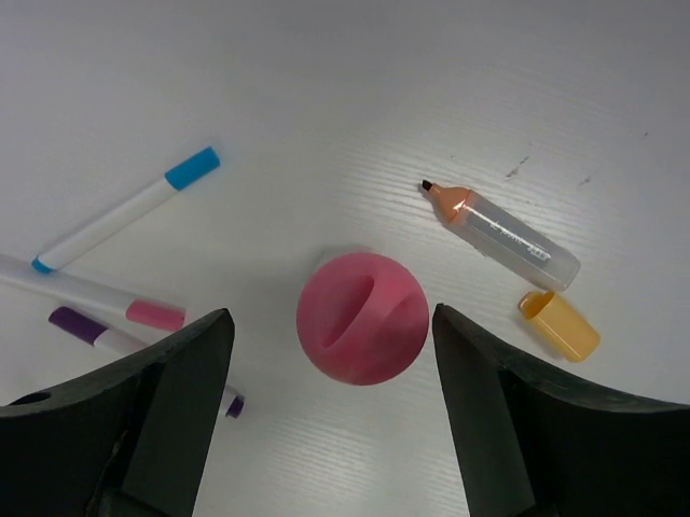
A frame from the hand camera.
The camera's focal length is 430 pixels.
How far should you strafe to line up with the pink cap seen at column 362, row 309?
The lateral offset of the pink cap seen at column 362, row 309 from the gripper fingertips is 1.0 cm right.
